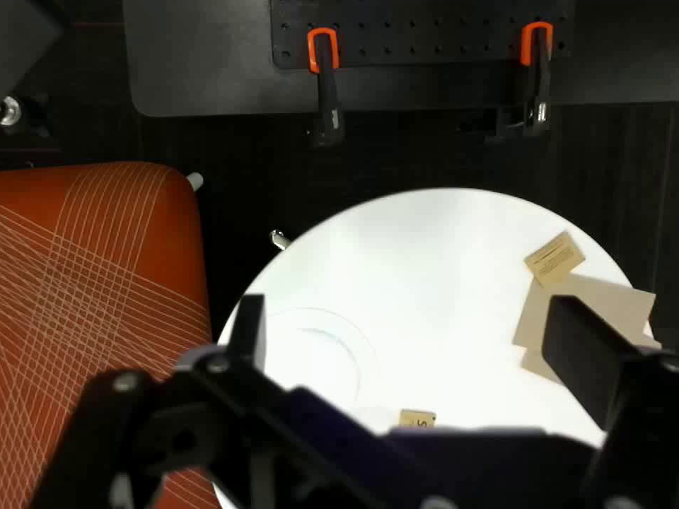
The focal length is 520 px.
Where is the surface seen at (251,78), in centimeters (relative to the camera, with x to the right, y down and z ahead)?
(-8.9, -17.8, 51.9)

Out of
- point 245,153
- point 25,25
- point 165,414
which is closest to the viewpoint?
point 165,414

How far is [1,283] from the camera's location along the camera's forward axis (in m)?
0.835

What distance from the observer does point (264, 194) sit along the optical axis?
4.058ft

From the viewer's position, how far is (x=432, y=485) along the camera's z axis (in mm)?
74

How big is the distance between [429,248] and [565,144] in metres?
0.823

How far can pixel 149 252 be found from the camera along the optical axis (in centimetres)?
86.4

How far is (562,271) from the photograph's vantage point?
665mm

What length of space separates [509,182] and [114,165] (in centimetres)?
90.4

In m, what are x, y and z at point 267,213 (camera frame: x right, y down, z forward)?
(-0.177, -0.099, 1.247)

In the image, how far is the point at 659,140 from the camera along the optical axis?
1.316m

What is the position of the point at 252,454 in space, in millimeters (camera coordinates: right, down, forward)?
(-16, 37, 95)

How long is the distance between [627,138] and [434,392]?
962 millimetres

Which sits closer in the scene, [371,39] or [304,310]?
[371,39]

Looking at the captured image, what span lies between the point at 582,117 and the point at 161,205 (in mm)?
1006

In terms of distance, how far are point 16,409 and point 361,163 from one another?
2.858 ft

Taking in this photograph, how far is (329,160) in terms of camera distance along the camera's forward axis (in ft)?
4.067

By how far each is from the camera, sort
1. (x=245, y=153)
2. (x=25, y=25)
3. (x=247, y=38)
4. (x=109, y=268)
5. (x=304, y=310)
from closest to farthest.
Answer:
(x=25, y=25), (x=247, y=38), (x=304, y=310), (x=109, y=268), (x=245, y=153)

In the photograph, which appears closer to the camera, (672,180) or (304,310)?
(304,310)

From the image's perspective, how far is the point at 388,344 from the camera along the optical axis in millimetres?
661

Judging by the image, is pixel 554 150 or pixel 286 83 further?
pixel 554 150

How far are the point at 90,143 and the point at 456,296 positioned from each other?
939 millimetres

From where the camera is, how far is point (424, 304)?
2.152 feet
